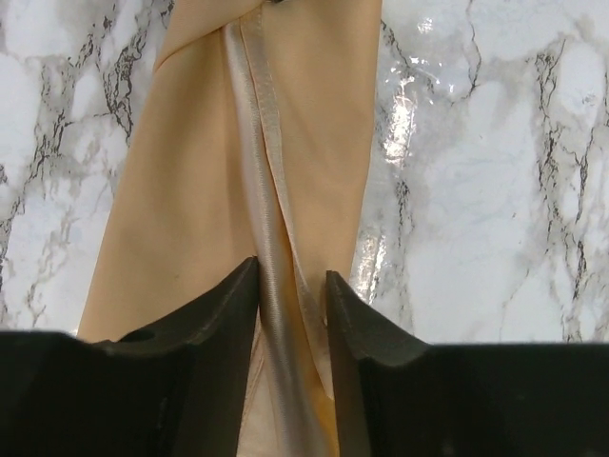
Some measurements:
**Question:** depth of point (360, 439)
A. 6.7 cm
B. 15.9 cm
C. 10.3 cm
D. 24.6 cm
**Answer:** A

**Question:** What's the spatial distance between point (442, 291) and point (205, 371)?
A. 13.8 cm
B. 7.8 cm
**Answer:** A

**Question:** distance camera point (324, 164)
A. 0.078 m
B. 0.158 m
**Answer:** B

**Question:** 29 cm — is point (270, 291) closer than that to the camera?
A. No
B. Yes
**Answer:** B

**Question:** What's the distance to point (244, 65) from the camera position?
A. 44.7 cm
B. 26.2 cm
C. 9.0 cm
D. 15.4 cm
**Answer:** D

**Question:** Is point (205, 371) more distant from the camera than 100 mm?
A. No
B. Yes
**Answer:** A

